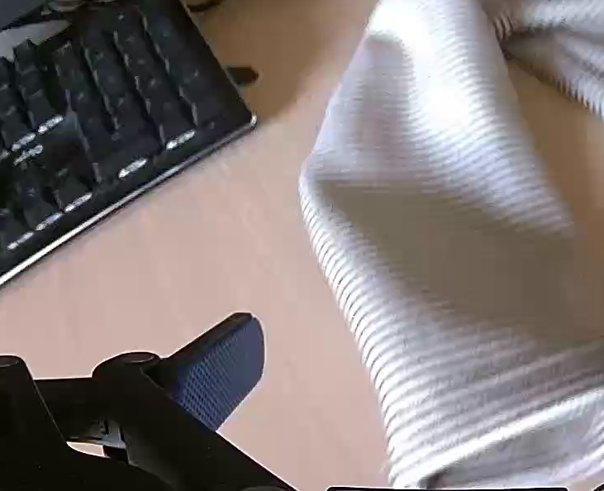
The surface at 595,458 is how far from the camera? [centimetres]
15.5 centimetres.
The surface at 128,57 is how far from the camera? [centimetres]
31.1 centimetres.
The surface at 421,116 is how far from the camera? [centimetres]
24.0 centimetres.
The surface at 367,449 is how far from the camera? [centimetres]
18.8 centimetres.
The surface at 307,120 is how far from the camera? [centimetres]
29.4 centimetres.
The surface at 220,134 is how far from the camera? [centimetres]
28.7 centimetres.
